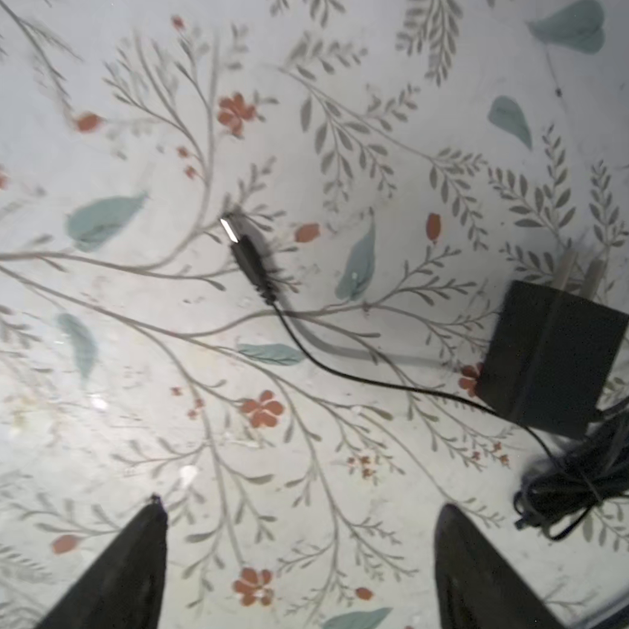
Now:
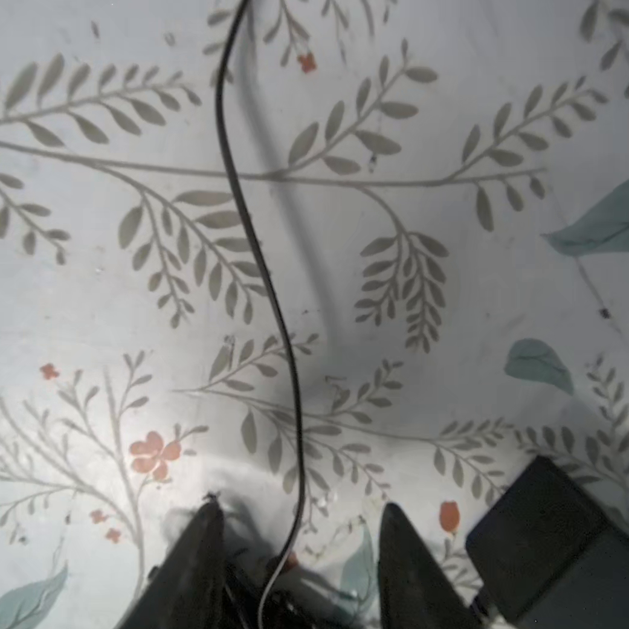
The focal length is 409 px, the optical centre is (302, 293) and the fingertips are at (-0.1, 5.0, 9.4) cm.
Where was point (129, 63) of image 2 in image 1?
out of view
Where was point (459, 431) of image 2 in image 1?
[451, 156]
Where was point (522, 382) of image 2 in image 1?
[498, 130]
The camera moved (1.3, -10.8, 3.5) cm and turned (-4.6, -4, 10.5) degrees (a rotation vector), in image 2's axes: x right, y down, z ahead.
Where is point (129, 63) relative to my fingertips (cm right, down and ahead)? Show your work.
In image 1: out of view, so can't triangulate
Depth ≈ 8.8 cm
Right of the camera ≈ -3.7 cm
Down from the camera ≈ -4.7 cm
Offset = (right, down, depth) − fingertips = (-3.7, -4.7, 8.8) − (-0.1, 5.0, 9.4) = (-3.6, -9.7, -0.6) cm
Would closing now pinch that exact spot? no
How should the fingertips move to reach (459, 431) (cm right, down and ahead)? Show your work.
In image 1: (451, 156)
Lens distortion: small
With the camera's turn undone = (451, 156) rotated by (4.6, 4, -10.5) degrees = (457, 85)
Disparity in y = 85 − 431 = -346 px
Pixels from centre = 85 − 293 = -208 px
Depth = (focal length × move down − pixels from centre × move ahead) ÷ disparity = (409 × (-10.8) − (-208) × 3.5) ÷ (-346) = (-4417.2 − (-728)) ÷ (-346) = -3689.2 ÷ (-346) = 10.7 cm
Right of the camera ≈ 4.1 cm
Down from the camera ≈ 3.4 cm
Offset = (right, down, depth) − fingertips = (4.1, 3.4, 10.7) − (-0.1, 5.0, 9.4) = (4.2, -1.6, 1.3) cm
Would closing now pinch that exact spot? no
